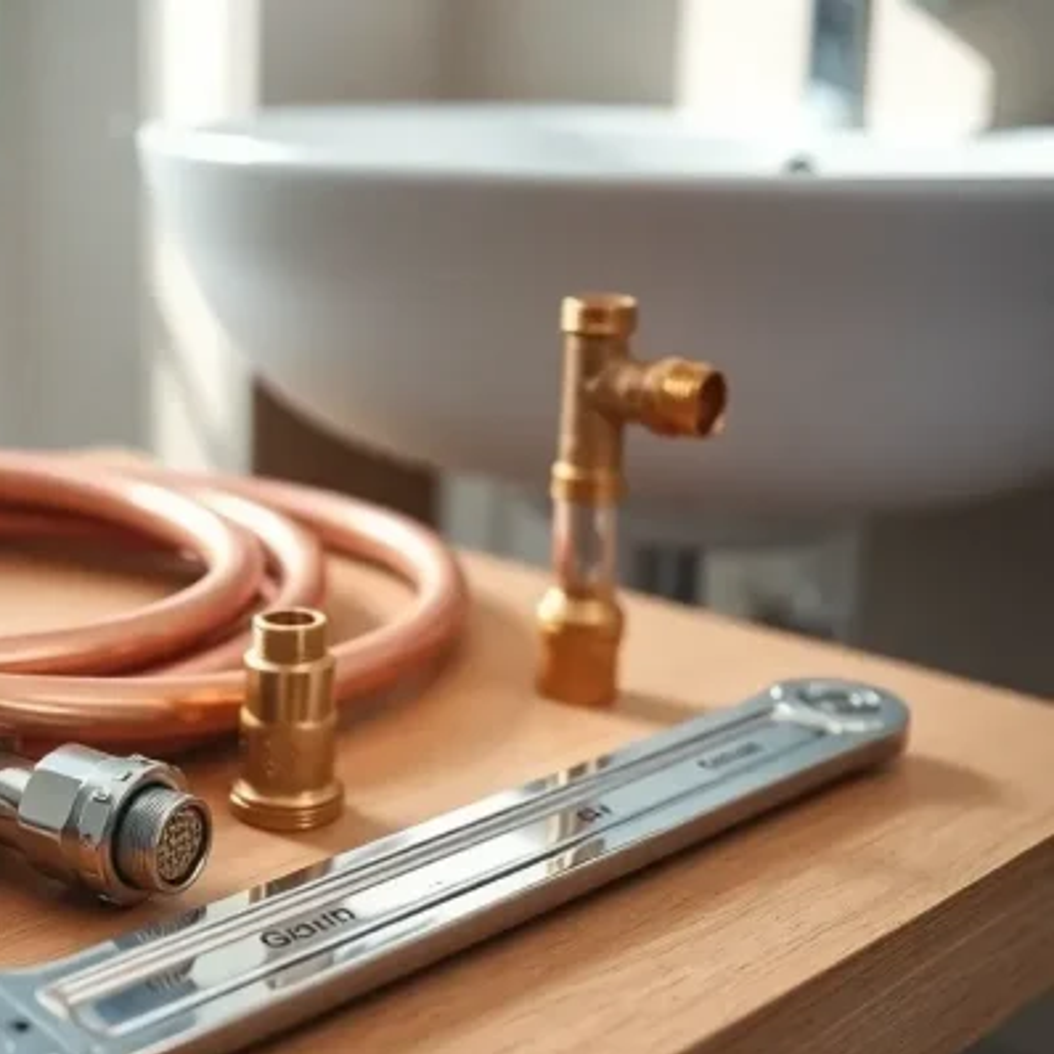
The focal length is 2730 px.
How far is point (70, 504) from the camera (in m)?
0.894
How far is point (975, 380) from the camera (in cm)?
79.6
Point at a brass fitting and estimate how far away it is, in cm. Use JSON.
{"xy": [599, 485], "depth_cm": 74.7}
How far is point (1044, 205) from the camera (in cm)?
76.1
